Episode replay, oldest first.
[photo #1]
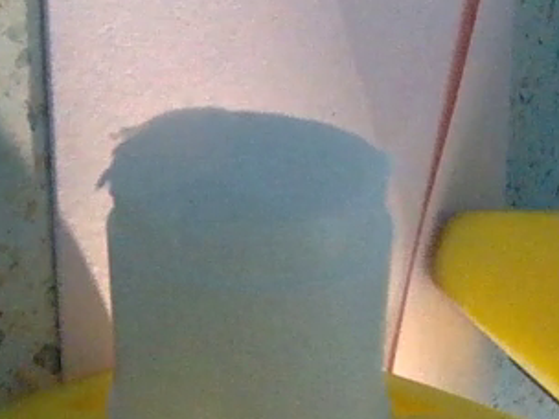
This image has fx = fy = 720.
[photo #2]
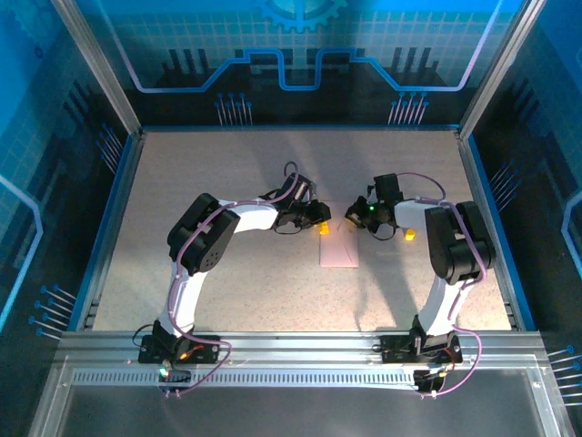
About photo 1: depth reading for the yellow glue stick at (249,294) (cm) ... 5.8
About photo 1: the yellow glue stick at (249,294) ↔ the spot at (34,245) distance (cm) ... 3.5
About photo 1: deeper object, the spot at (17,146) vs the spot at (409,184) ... spot at (409,184)
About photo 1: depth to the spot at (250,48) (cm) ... 10.2
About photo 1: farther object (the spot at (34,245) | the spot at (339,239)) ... spot at (34,245)
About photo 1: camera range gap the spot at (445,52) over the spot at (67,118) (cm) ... 5.9
